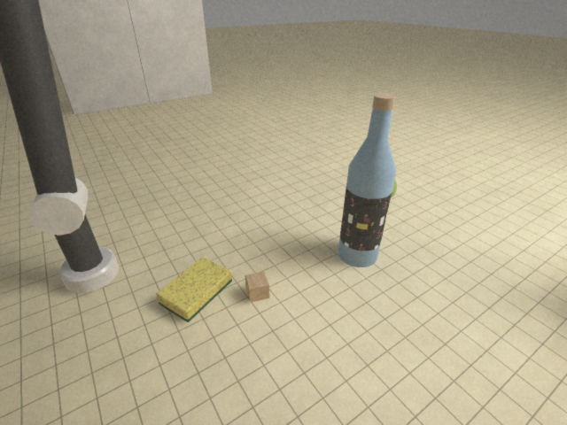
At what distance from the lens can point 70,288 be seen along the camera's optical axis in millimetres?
548

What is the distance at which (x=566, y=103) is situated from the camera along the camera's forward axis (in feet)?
4.958

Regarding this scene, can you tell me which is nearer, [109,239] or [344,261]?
[344,261]

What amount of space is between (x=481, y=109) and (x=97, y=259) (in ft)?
5.102

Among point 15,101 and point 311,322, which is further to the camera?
point 311,322

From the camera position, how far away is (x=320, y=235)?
69.1cm

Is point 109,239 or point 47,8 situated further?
point 47,8

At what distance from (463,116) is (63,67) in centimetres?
158.5

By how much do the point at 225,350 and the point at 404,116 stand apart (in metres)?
1.201

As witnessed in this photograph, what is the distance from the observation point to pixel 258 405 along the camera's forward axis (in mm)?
408

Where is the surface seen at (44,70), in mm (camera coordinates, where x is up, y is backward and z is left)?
(172, -399, 289)

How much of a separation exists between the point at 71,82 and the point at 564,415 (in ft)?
5.409

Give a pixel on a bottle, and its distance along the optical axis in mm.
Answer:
[368,189], 519 mm

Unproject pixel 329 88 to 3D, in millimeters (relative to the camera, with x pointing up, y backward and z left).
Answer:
(653, -1725, -239)

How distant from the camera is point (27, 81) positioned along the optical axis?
390 mm

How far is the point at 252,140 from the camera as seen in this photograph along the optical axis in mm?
1124

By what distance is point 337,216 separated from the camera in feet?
2.454

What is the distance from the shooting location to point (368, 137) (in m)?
0.502

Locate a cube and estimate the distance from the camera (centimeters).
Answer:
[257, 286], 52.6 centimeters

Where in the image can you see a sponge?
[194,289]
